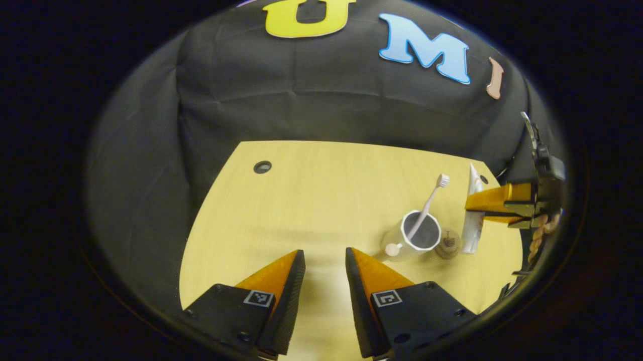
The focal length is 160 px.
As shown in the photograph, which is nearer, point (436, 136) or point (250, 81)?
point (250, 81)

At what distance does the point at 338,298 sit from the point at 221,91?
858mm

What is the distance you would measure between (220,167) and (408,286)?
91.0 cm

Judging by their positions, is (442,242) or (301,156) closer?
(442,242)

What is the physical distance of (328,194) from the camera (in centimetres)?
41.6

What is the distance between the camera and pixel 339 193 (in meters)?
0.42

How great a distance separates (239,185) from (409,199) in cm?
49.5

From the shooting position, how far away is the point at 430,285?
0.201 ft

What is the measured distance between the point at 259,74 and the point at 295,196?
537 mm

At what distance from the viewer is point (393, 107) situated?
1.712 feet

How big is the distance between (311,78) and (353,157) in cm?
37.0

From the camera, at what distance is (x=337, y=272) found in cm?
26.4

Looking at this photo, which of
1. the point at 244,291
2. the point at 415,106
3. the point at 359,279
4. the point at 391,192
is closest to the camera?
the point at 244,291

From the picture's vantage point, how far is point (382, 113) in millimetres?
544

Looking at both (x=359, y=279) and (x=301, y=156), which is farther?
(x=301, y=156)

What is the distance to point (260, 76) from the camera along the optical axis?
17.62 inches

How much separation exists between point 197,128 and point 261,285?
860 millimetres

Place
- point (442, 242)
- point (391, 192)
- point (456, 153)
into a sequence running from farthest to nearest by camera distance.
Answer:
point (456, 153) → point (391, 192) → point (442, 242)

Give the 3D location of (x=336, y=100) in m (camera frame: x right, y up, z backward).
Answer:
(0.054, 0.354, -0.522)

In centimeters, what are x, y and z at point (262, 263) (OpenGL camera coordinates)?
(-12.2, -18.8, -27.7)

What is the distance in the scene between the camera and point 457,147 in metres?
0.60

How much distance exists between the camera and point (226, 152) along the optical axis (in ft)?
2.23

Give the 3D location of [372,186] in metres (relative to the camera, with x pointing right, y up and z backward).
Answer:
(0.143, -0.008, -0.437)
